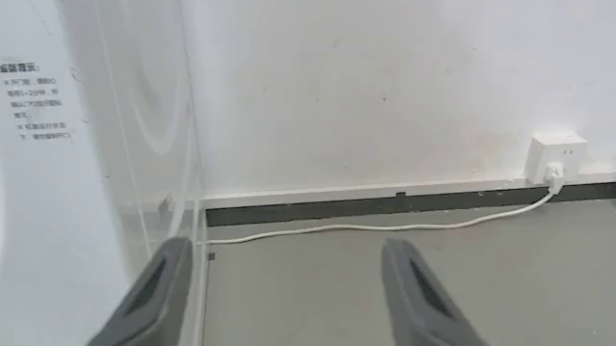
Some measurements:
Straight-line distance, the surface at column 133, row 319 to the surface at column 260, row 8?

765mm.

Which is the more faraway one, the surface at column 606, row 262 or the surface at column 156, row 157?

The surface at column 606, row 262.

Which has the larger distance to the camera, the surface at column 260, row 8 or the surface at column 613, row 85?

The surface at column 613, row 85.

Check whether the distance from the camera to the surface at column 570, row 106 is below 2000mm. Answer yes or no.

Yes.

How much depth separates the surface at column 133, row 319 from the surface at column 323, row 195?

861mm.

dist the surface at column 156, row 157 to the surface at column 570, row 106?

808mm.

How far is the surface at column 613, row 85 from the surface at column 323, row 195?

575mm.

